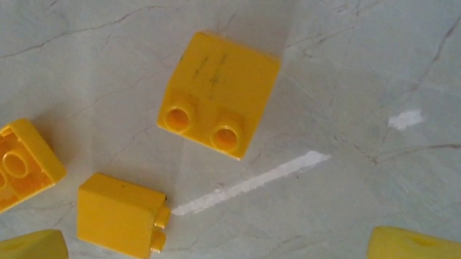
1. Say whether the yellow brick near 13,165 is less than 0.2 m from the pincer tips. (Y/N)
Y
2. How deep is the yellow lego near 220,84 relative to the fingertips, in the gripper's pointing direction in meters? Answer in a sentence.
The forward distance from the fingertips along the gripper's pointing direction to the yellow lego near 220,84 is 0.027 m.
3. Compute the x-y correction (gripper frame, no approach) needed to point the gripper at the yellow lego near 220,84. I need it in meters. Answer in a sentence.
The planar move that aligns the end effector with the yellow lego near 220,84 is 0.001 m right and 0.042 m up.
